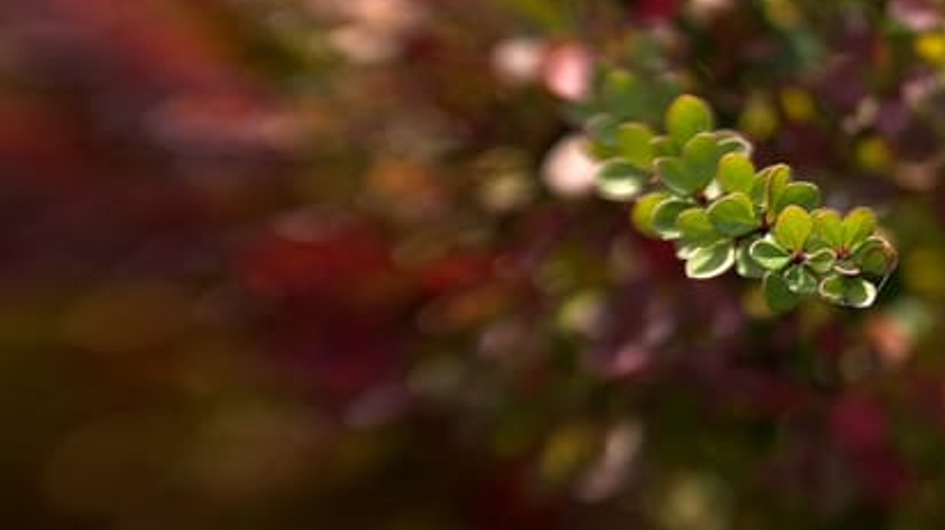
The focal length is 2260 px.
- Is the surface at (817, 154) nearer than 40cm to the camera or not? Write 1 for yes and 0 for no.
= 0
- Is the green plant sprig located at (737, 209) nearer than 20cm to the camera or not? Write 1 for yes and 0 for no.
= 0
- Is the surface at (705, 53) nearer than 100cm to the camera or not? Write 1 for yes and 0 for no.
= 1
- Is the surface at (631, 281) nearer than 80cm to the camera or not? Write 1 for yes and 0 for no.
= 1
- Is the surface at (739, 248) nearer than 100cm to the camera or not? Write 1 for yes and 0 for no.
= 1
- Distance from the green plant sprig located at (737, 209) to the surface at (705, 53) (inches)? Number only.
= 5.3
